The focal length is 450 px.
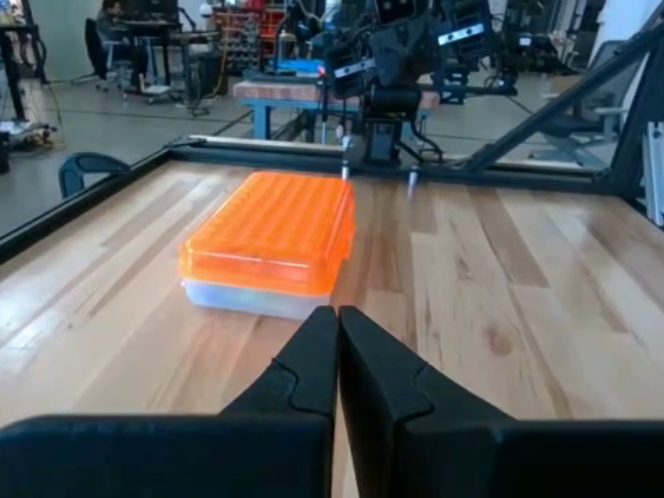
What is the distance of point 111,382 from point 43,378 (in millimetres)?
49

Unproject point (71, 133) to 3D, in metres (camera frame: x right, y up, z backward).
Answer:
(-2.180, 0.966, -3.584)

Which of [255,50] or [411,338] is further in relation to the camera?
[255,50]

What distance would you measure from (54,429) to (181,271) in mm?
354

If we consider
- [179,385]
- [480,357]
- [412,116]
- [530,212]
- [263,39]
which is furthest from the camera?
[263,39]

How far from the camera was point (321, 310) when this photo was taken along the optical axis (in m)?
0.104

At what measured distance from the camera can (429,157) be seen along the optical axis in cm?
78.0

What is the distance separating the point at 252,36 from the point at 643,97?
5.003m

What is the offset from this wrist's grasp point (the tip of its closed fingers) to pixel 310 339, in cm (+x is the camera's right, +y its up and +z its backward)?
(-0.6, 0.3, 2.5)

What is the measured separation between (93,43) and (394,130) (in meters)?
5.056

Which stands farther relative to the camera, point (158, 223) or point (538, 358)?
point (158, 223)

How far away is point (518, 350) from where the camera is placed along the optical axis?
1.166ft

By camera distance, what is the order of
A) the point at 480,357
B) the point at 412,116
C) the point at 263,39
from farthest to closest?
the point at 263,39
the point at 412,116
the point at 480,357

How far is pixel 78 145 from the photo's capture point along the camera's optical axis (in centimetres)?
326.8

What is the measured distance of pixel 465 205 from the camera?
2.106ft

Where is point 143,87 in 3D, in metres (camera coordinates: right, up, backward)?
(-2.058, 1.754, -4.735)

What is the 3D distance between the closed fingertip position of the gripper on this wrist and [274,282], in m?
0.255

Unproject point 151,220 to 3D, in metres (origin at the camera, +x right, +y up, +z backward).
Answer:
(-0.225, 0.035, -0.542)

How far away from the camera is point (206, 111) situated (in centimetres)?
444.6

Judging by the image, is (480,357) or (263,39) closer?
(480,357)

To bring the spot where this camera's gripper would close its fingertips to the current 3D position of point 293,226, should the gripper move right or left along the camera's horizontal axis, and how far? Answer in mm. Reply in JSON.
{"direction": "left", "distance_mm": 37}

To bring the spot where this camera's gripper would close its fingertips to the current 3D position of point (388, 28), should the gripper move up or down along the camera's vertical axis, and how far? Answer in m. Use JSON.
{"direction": "up", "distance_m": 0.267}

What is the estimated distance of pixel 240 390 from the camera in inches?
11.86

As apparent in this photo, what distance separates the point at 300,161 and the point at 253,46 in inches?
190.25

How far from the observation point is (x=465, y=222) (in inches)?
23.01

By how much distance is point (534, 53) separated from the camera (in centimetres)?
155.0

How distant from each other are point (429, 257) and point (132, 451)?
18.57 inches
